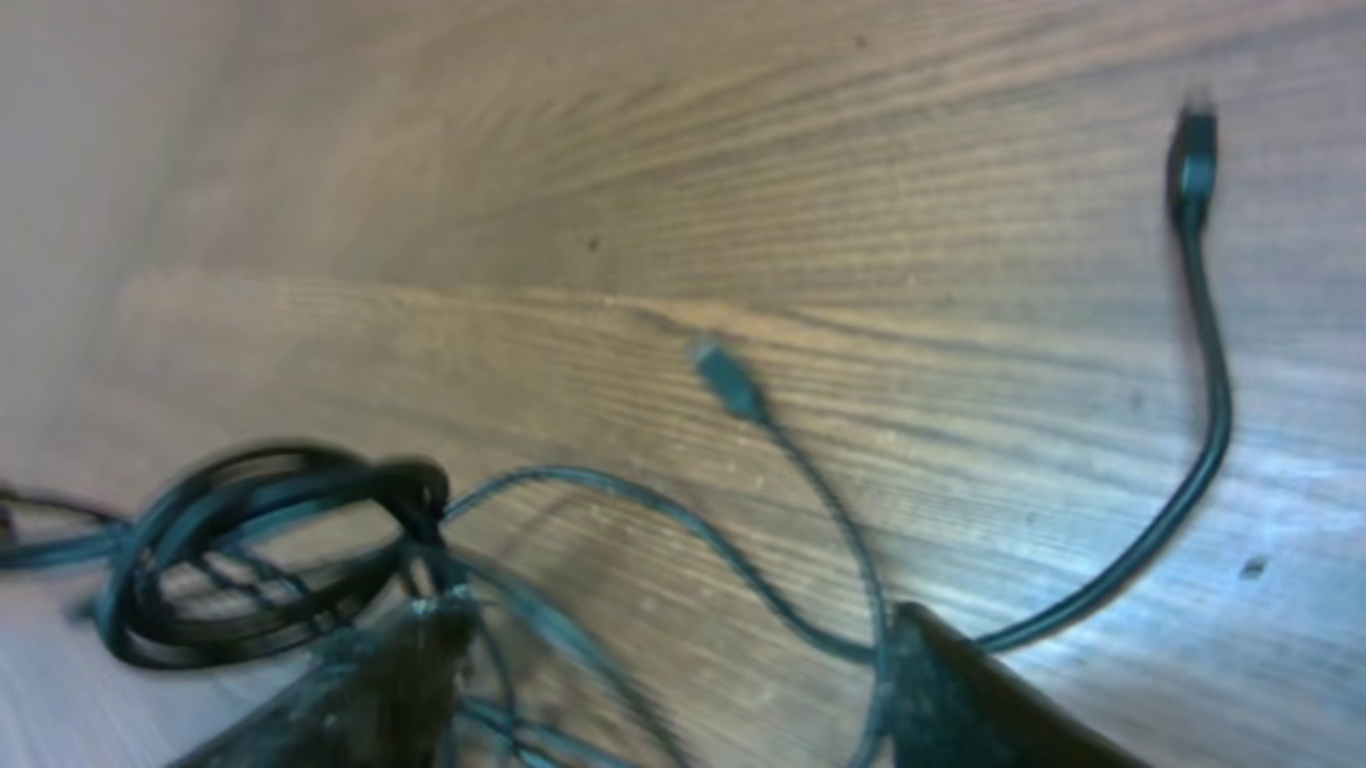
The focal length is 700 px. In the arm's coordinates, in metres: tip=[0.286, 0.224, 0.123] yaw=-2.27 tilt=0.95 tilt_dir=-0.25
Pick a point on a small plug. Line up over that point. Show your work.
Small plug: at (718, 365)
Where the gripper would land: (917, 654)
Error right in the image ≈ -0.064 m
Error up in the image ≈ 0.106 m
Image right, in the arm's axes = (cos(yaw), sin(yaw)) = (cos(-2.27), sin(-2.27)) = (-0.644, -0.765)
Image up, in the arm's axes = (-sin(yaw), cos(yaw)) = (0.765, -0.644)
Move = error right · image right + error up · image up = -0.064 · (-0.644, -0.765) + 0.106 · (0.765, -0.644) = (0.122, -0.019) m
Target = tip + move = (0.286, 0.224) + (0.122, -0.019) = (0.408, 0.205) m
Length of the move = √(0.122² + (-0.019)²) = 0.123 m
Already lined up (within 0.02 m)? 0.123 ≥ 0.02, so no
